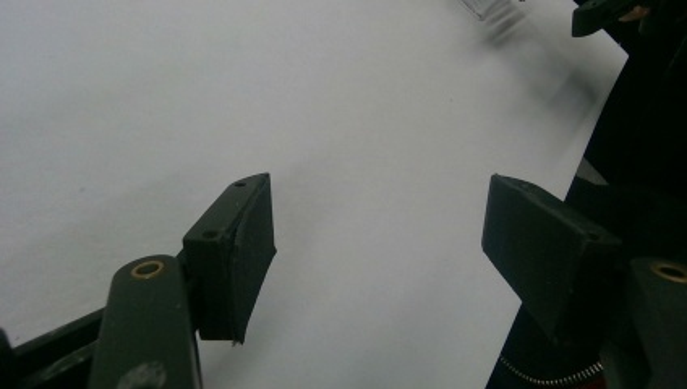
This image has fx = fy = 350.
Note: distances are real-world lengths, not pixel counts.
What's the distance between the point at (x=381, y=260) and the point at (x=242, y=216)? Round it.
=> Somewhere around 11 centimeters.
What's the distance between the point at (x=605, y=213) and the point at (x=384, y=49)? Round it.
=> Somewhere around 25 centimeters.
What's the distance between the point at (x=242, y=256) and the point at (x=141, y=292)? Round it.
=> Somewhere around 2 centimeters.
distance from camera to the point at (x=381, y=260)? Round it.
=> 18 centimeters from the camera.
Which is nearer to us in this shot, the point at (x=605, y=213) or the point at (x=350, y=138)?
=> The point at (x=350, y=138) sits closer.
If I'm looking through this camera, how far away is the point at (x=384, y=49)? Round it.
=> Its depth is about 26 centimeters.
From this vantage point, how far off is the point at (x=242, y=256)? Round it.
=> 8 centimeters, roughly.
